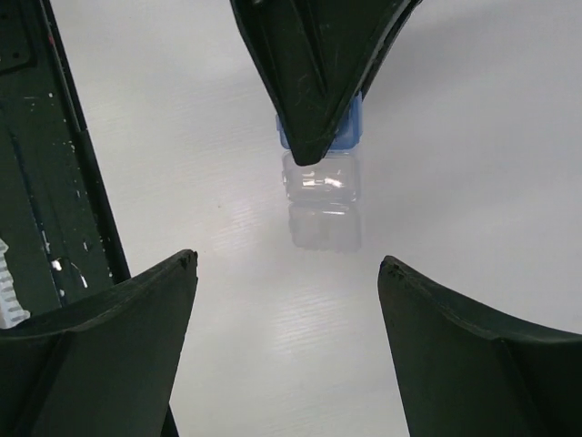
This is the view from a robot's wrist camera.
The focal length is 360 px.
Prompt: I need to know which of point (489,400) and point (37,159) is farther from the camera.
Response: point (37,159)

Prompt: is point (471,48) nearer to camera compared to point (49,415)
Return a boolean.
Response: False

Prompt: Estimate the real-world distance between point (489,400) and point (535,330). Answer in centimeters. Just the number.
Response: 1.9

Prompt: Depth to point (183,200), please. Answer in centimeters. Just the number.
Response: 36.5

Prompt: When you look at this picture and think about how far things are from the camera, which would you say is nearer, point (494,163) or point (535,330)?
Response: point (535,330)

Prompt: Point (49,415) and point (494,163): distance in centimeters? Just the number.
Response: 38.7

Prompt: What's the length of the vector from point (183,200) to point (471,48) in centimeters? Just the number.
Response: 32.4

